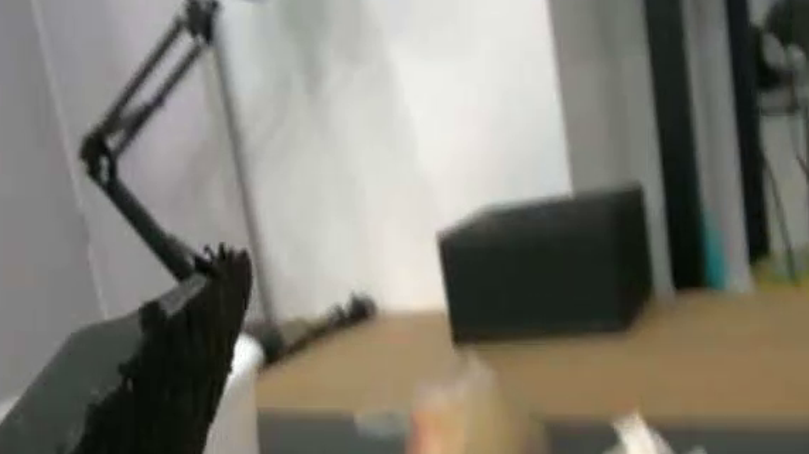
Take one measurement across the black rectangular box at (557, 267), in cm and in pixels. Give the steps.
Real size ≈ 21.6 cm
Edges: (446, 284), (647, 255)
Apparent size = sqrt((647 - 446)^2 + (284 - 255)^2) = 203 px
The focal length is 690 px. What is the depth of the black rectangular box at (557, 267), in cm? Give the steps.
Distance = focal length * real size / apparent size = 690 * 21.6 / 203 = 73.4 cm
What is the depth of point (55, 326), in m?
1.18
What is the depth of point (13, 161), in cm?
113.0
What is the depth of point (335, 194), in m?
0.99
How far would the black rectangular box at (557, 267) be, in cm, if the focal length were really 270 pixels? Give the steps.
Distance = focal length * real size / apparent size = 270 * 21.6 / 203 = 28.7 cm
